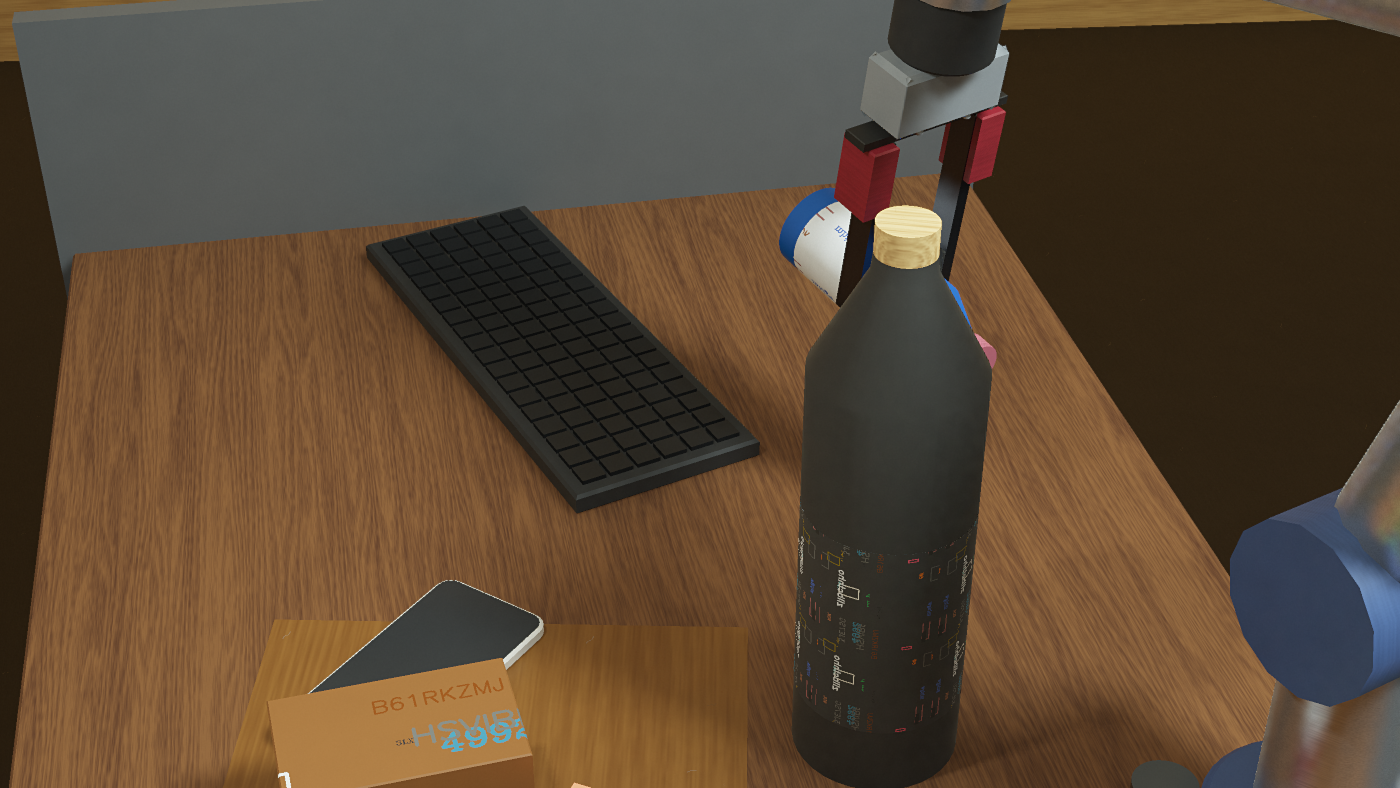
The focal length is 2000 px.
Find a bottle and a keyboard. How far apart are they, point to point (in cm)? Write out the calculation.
Bottle: pixel (888, 517), depth ≈ 94.0 cm
Keyboard: pixel (560, 358), depth ≈ 135.0 cm
Gap in the image plane ≈ 20.0 cm
Depth gap = 135.0 − 94.0 = 41.0 cm
Straight-line distance = √(gap in the image plane² + depth gap²) = √(20.0² + 41.0²) = 45.6 cm
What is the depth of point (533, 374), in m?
1.334
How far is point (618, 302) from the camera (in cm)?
141.7
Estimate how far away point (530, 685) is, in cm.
110.4
